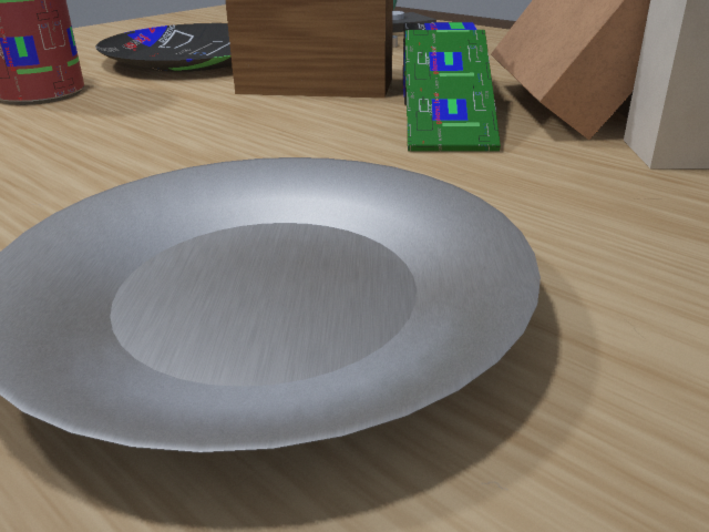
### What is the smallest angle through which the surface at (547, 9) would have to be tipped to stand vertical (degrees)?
36

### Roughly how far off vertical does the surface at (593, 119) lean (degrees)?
0

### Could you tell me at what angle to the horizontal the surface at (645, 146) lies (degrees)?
90

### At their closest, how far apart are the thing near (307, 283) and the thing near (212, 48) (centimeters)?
28

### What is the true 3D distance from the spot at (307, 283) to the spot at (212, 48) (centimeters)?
51

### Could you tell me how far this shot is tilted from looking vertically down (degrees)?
60

